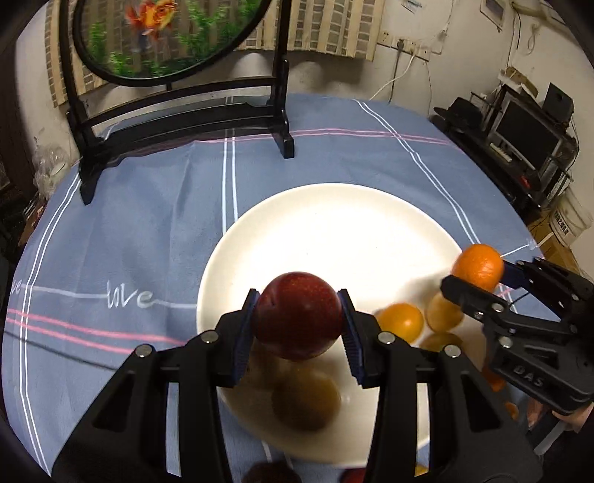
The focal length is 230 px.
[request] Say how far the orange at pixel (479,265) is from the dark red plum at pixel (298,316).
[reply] 12 cm
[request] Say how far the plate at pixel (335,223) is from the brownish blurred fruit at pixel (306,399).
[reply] 17 cm
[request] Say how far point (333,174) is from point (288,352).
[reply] 26 cm
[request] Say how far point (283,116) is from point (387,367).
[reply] 34 cm
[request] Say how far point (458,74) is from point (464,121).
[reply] 36 cm
